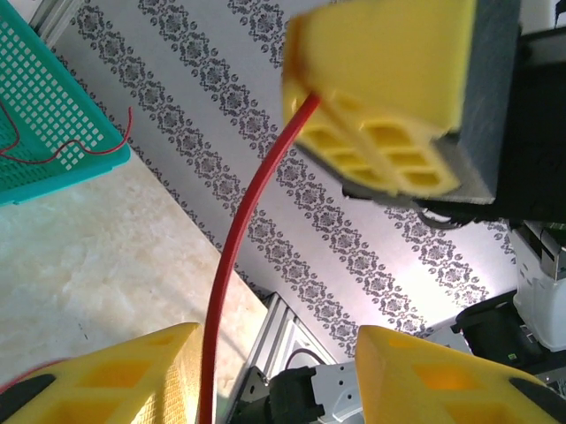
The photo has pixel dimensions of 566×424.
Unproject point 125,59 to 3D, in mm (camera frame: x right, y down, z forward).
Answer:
(-305, -312, 691)

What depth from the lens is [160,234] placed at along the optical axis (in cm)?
61.0

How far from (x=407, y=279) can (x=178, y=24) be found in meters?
0.671

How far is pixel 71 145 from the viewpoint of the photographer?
1.631 ft

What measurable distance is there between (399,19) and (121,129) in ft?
2.551

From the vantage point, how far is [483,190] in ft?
0.312

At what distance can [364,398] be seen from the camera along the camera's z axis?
0.288 feet

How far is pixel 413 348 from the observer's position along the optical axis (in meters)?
0.076

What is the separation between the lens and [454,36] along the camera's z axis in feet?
0.235

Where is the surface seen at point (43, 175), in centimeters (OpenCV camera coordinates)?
(-32.9, -5.6, 48.5)

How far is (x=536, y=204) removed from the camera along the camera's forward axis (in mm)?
109

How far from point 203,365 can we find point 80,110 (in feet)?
1.672

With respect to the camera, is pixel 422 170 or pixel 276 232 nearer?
pixel 422 170

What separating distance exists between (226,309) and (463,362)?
0.596 metres

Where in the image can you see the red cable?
[243,230]

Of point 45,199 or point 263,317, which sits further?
point 263,317

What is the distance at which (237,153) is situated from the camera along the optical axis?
0.705 metres
